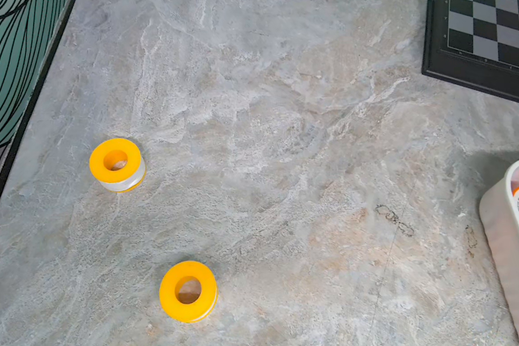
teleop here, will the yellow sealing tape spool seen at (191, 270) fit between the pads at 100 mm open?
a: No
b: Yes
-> b
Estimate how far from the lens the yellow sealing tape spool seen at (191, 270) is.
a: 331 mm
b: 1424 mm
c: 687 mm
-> a
